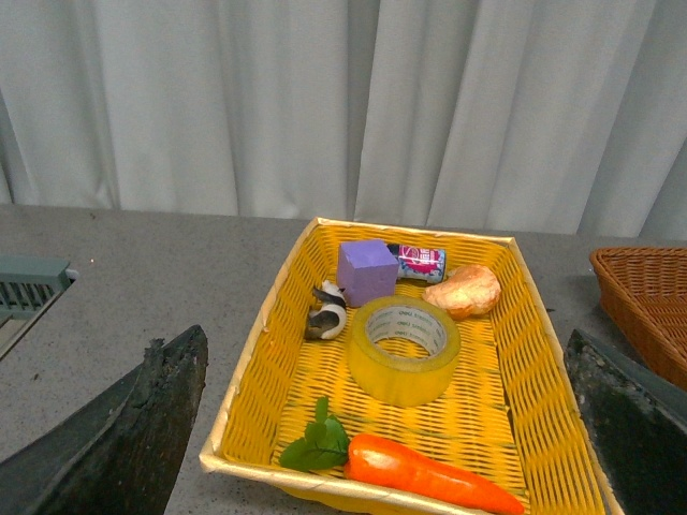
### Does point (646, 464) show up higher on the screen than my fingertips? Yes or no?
No.

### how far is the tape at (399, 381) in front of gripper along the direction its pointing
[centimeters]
The tape at (399, 381) is 21.0 centimeters ahead.

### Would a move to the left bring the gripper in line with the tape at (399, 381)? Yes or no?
No

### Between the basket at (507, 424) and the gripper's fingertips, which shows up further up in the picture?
In the picture, the gripper's fingertips appear further up.

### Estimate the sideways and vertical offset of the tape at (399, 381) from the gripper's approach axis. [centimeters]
In the gripper's frame, pointing the fingers straight at the tape at (399, 381) calls for a shift of 4.3 centimeters to the right and 22.6 centimeters down.

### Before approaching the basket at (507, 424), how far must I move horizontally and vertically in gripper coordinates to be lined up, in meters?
Move the gripper 0.146 meters to the right and 0.267 meters down.

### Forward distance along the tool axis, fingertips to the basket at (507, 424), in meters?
0.194 meters forward.

